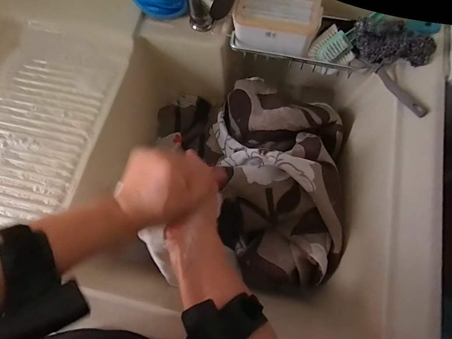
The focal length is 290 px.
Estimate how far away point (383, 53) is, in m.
0.393
